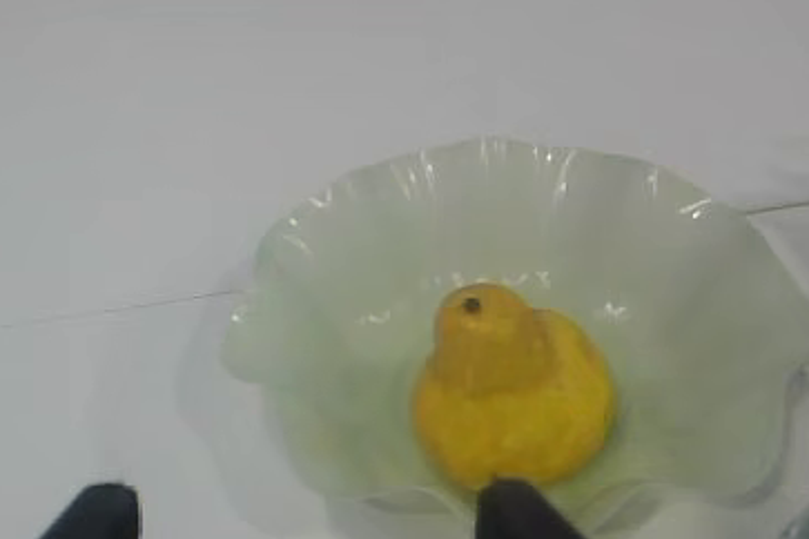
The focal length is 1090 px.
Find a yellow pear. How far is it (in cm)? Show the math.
Location: (511, 397)
Edge pixels: (424, 369), (609, 429)
Span in the image = √((609 − 424)² + (429 − 369)²) = 194 px
True span ≈ 6.8 cm
Depth = focal length × true span ÷ span in the image = 1090 × 6.8 ÷ 194 = 38.2 cm
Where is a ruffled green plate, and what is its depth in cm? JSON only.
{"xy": [339, 252], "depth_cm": 48.3}
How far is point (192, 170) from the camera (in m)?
0.606
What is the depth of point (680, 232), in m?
0.461
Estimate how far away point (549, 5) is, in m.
0.700
